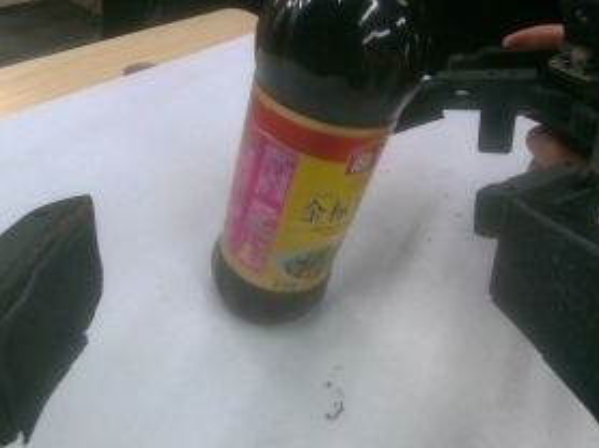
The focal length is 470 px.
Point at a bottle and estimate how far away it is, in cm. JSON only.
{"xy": [343, 42], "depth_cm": 15.1}
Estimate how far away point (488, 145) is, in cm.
26.4
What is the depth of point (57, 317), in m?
0.074
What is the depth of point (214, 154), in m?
0.358
